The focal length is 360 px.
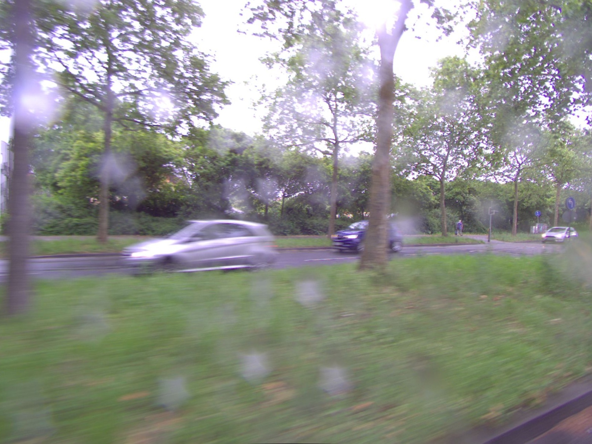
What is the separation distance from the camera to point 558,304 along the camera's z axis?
17.9ft

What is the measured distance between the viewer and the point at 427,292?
5.87 meters

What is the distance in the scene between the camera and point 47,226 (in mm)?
19741

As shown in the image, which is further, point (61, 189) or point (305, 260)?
point (61, 189)

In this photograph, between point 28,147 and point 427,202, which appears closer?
point 28,147

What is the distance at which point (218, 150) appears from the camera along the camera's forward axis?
19.9 metres

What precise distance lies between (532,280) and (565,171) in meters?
43.2

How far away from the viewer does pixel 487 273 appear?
6.61m

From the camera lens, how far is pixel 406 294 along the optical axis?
19.4 feet

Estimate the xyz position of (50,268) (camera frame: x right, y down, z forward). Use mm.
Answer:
(-7868, 1436, 11629)

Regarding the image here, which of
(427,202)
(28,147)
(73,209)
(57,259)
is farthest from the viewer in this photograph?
(427,202)

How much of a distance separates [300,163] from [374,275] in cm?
2064

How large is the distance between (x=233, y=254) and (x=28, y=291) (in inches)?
271

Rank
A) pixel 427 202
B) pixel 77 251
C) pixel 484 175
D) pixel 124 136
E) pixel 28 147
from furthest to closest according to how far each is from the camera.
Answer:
pixel 427 202 > pixel 484 175 > pixel 124 136 > pixel 77 251 > pixel 28 147

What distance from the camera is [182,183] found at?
34508 mm

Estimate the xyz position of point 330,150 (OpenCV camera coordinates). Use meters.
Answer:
(2.46, -4.88, 25.81)

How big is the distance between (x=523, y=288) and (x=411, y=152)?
23557 millimetres

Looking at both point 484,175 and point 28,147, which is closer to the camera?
point 28,147

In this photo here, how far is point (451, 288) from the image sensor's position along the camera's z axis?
5.93 meters

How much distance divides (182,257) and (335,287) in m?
5.80

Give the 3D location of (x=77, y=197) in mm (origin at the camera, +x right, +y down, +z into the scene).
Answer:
(-15240, -1631, 25394)

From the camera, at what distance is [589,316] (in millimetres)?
4758

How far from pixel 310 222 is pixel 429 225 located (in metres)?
15.1
